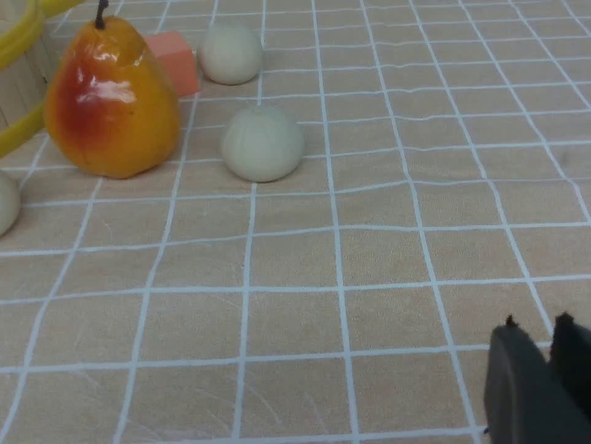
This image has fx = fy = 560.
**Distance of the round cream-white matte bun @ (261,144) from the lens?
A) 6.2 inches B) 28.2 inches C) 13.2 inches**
C)

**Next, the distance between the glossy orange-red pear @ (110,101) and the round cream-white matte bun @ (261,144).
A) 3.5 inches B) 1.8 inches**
A)

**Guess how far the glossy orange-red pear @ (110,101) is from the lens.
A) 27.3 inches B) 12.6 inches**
B)

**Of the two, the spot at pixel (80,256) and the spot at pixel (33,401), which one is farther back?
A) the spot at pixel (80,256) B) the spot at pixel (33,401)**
A)

